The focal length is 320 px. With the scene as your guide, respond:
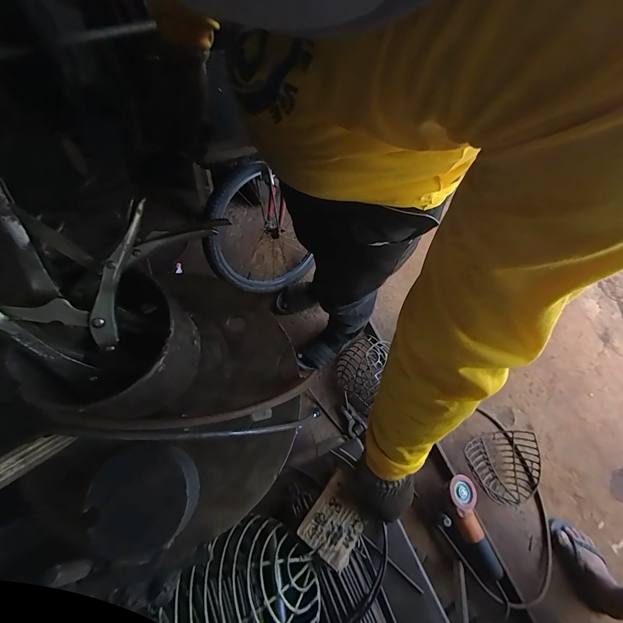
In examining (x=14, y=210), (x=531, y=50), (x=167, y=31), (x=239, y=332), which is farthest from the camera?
(x=167, y=31)

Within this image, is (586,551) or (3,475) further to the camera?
(586,551)

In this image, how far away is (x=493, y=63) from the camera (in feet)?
0.42

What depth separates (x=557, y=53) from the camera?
11.2 cm

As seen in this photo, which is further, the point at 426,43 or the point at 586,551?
the point at 586,551

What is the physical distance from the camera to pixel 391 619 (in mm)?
480

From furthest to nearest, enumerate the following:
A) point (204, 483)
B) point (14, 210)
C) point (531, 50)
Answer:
point (204, 483) > point (14, 210) > point (531, 50)

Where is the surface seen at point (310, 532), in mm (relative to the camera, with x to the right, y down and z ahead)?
(-1, 344, 502)

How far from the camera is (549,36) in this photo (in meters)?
0.11

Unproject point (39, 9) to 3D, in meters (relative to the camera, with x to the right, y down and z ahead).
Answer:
(-0.646, -0.717, 0.765)

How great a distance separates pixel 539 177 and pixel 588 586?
1396 mm

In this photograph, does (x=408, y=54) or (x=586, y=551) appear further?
(x=586, y=551)

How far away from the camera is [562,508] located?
1015mm

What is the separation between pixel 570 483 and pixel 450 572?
1.685 feet

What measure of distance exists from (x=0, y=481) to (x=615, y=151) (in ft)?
1.11

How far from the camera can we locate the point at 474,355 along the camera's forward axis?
0.799ft

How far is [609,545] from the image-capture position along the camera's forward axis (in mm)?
996

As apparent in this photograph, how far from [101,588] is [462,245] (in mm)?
357

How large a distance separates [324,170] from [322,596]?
598mm

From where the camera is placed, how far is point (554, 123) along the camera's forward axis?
121mm

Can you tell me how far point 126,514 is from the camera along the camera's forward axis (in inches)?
8.78

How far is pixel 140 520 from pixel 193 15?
52.95 inches

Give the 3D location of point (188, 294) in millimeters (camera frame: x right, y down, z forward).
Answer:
(-124, -17, 325)
